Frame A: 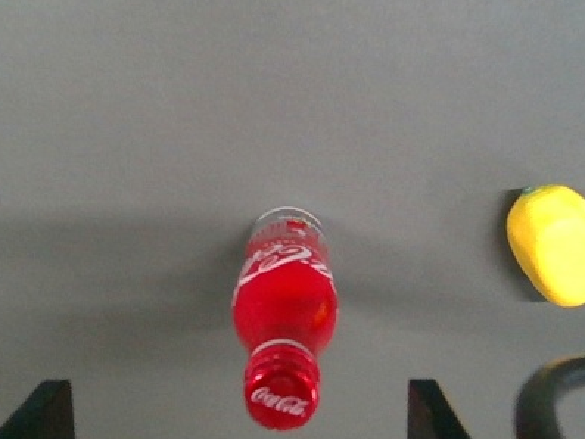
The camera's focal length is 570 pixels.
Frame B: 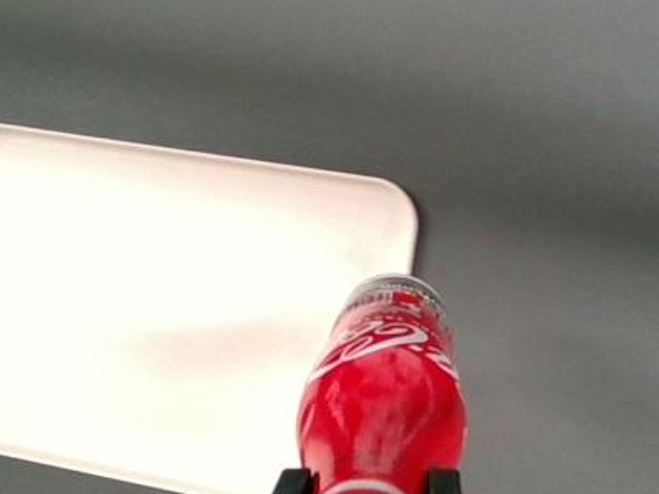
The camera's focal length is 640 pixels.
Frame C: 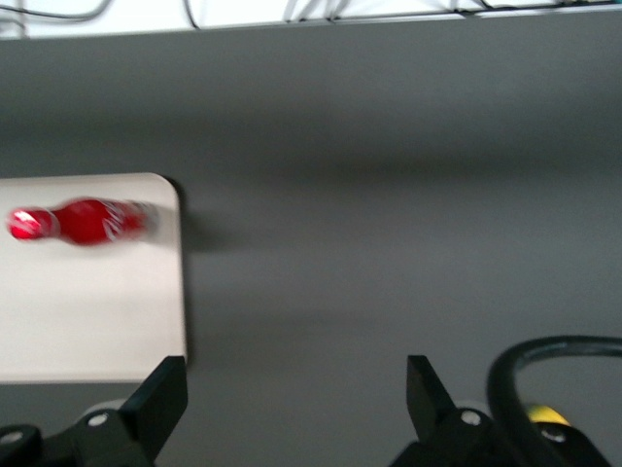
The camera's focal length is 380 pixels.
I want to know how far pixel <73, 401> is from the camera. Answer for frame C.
49.7 centimeters

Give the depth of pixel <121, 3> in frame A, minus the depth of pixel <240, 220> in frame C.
-14.6 centimeters

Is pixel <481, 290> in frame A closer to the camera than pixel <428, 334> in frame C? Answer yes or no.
Yes

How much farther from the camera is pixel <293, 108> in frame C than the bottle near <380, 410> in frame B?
32.6 centimeters

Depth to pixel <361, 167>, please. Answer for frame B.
49.1 centimeters

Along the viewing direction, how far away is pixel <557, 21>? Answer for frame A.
34.7 centimeters

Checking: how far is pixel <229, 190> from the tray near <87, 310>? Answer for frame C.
24.8 centimeters

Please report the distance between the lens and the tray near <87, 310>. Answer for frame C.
49.1 centimeters

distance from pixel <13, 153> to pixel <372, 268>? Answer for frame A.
24.7 centimeters

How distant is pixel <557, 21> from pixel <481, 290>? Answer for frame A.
17.8 centimeters

